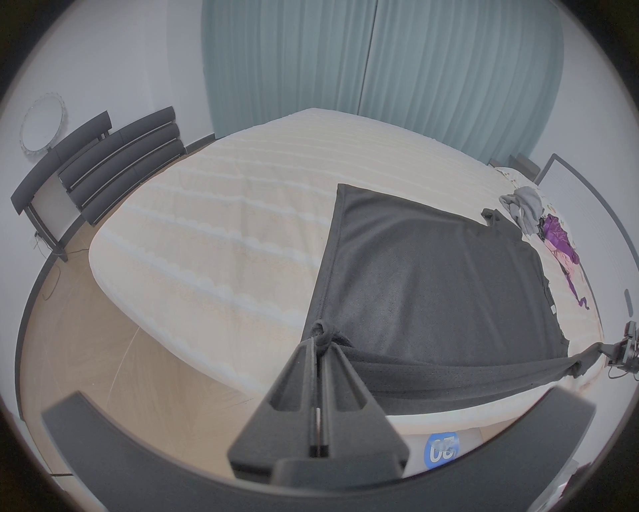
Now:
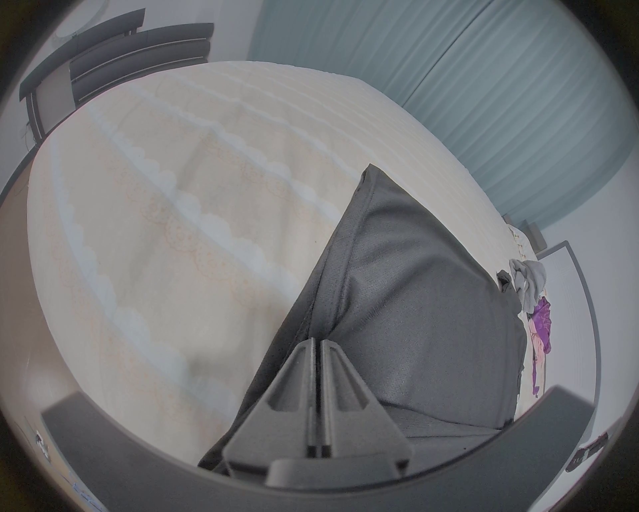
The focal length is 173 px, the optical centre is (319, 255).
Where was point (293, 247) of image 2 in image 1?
[311, 244]
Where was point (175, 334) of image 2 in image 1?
[269, 295]
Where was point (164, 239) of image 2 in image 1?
[248, 259]
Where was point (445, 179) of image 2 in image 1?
[407, 162]
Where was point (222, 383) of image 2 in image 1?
[298, 310]
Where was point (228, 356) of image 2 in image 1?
[297, 297]
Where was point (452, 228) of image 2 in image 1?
[418, 197]
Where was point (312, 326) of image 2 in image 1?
[333, 274]
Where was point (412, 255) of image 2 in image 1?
[383, 226]
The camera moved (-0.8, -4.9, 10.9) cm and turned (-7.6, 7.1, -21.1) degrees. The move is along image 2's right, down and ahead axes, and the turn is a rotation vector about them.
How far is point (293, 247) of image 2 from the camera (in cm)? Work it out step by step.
Match in image 1: (311, 244)
Lens distortion: small
Corrected for the turn = (311, 244) rotated by (7.6, -7.1, 21.1) degrees = (298, 215)
Parallax in y = 215 - 247 = -32 px
Pixels from centre = 215 - 255 = -40 px
Depth = (focal length · move down - pixels from centre · move ahead) / parallax = (173 · (-4.9) - (-40) · 10.9) / (-32) = (-847.7 - (-436)) / (-32) = -411.7 / (-32) = 12.9 cm
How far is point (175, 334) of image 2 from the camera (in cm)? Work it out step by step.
Match in image 1: (269, 295)
Lens distortion: too large to triangulate
Estimated depth ≈ 7.1 cm
